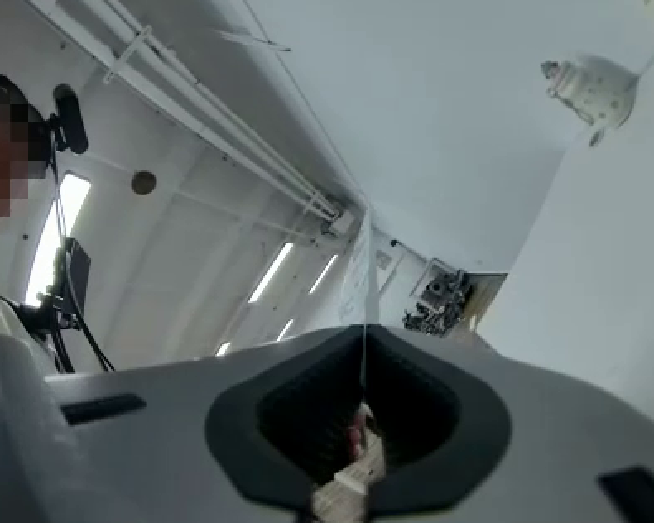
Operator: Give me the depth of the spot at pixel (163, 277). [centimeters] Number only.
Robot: 365.4
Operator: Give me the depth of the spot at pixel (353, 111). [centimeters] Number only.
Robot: 125.3
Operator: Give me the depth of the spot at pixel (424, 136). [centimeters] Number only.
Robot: 103.0
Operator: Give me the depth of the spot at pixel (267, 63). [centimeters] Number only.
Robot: 128.9
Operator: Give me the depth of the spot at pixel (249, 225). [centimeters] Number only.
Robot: 446.5
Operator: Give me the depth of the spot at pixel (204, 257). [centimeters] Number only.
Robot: 410.6
